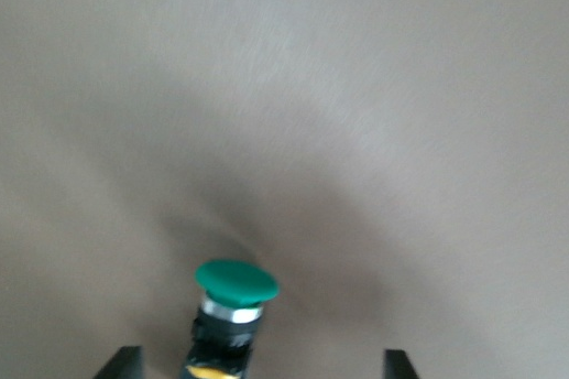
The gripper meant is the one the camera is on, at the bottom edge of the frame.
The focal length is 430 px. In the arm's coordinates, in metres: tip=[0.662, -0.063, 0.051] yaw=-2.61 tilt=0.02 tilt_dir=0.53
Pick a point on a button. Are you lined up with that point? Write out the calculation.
Button: pixel (236, 285)
Spot straight below the gripper: (275, 308)
Gap right in the picture ~ -0.017 m
Gap up in the picture ~ 0.019 m
Picture right, in the arm's axes = (cos(yaw), sin(yaw)) = (cos(-2.61), sin(-2.61)) = (-0.862, -0.507)
Picture up, in the arm's axes = (-sin(yaw), cos(yaw)) = (0.507, -0.862)
Move = gap right * picture right + gap up * picture up = -0.017 * (-0.862, -0.507) + 0.019 * (0.507, -0.862) = (0.024, -0.008) m
Goal = tip + move = (0.662, -0.063) + (0.024, -0.008) = (0.686, -0.071) m
Length of the move = sqrt(0.024**2 + (-0.008)**2) = 0.025 m
Lined up (within 0.02 m)? 0.025 >= 0.02, so no
